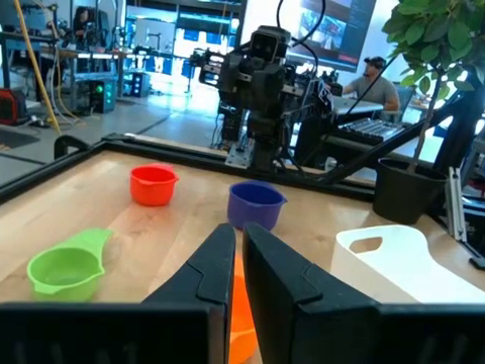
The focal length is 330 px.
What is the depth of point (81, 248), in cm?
33.9
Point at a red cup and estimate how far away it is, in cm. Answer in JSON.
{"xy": [150, 175], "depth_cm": 56.0}
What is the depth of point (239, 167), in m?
0.722
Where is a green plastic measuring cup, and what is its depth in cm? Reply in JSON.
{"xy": [65, 268], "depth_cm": 33.6}
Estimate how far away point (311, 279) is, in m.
0.067
